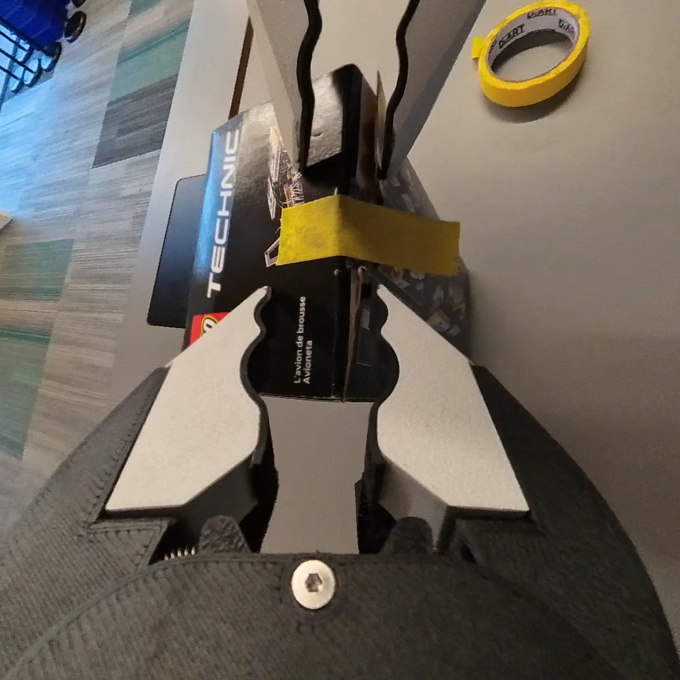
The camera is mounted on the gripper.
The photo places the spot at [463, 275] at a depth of 34.6 cm.
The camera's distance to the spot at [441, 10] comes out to 11.3 cm.
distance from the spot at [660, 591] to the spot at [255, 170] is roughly 39.6 cm
